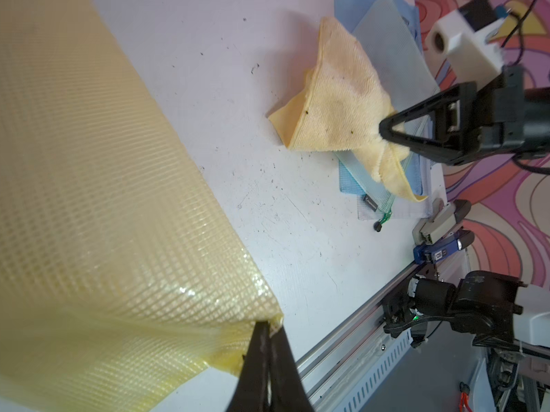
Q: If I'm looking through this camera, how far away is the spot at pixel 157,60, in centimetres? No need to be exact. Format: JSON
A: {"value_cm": 22}
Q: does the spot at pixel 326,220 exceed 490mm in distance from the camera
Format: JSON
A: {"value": false}
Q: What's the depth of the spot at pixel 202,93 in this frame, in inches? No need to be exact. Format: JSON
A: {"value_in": 10}
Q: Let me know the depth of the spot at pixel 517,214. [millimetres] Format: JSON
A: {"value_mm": 550}
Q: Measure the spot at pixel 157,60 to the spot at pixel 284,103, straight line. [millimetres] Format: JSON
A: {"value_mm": 154}
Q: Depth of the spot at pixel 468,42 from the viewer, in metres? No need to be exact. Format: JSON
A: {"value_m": 0.23}
